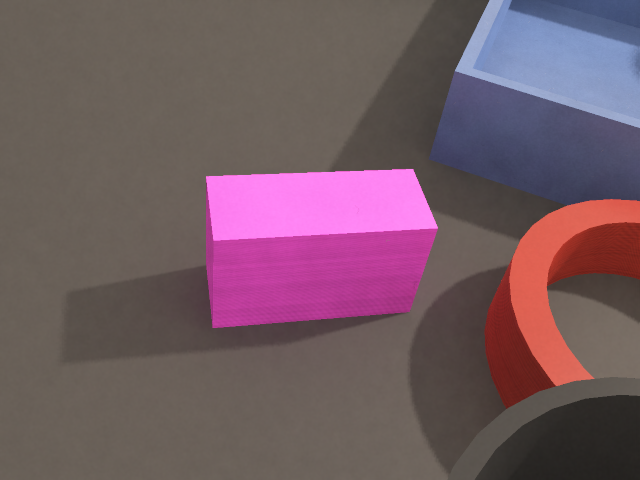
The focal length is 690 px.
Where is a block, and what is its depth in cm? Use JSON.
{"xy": [314, 245], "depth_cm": 18.0}
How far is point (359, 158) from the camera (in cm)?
25.8
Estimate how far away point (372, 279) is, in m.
0.195
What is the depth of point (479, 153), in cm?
25.3
